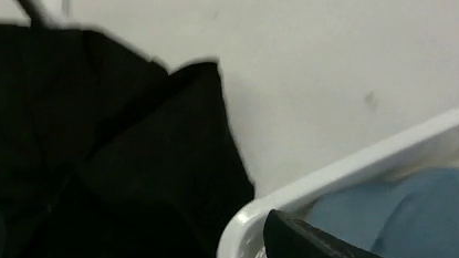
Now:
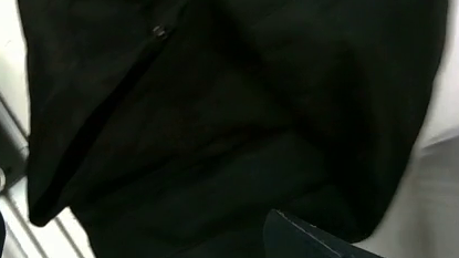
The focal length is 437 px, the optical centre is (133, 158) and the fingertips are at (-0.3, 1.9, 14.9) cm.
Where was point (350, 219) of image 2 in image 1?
out of view
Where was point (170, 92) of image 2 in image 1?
[67, 243]
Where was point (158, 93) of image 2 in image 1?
[58, 246]
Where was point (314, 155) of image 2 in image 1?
out of view
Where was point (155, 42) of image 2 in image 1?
[47, 216]
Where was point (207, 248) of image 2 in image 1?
out of view
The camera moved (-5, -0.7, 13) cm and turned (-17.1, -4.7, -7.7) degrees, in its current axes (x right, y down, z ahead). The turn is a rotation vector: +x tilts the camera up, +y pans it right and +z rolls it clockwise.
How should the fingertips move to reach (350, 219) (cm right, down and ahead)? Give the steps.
In image 1: out of view, so can't triangulate
Depth by eye ≈ 28.6 cm
Right of the camera = (x − centre x) × depth ÷ focal length = (350 − 133) × 28.6 ÷ 437 = 14.2 cm
Down from the camera = (y − centre y) × depth ÷ focal length = (219 − 158) × 28.6 ÷ 437 = 4.0 cm
Offset = (right, down, depth) − fingertips = (14.2, 4.0, 28.6) − (-0.3, 1.9, 14.9) = (14.5, 2.1, 13.7) cm
Is that point where the fingertips would close? no
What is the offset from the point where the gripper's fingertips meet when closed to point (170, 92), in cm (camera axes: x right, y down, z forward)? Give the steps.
In image 1: (67, 243)
Lens distortion: small
With the camera's turn undone = (67, 243) rotated by (17.1, 4.7, 7.7) degrees = (102, 104)
Disparity in x = 102 − 170 = -68 px
Pixels from centre = 102 − 133 = -31 px
Depth = (focal length × move right − pixels from centre × move ahead) ÷ disparity = (437 × (-5) − (-31) × 13) ÷ (-68) = (-2185 − (-403)) ÷ (-68) = -1782 ÷ (-68) = 26.2 cm
Right of the camera = (x − centre x) × depth ÷ focal length = (170 − 133) × 26.2 ÷ 437 = 2.2 cm
Down from the camera = (y − centre y) × depth ÷ focal length = (92 − 158) × 26.2 ÷ 437 = -4.0 cm
Offset = (right, down, depth) − fingertips = (2.2, -4.0, 26.2) − (-0.3, 1.9, 14.9) = (2.5, -5.9, 11.3) cm
Is that point where the fingertips would close? no
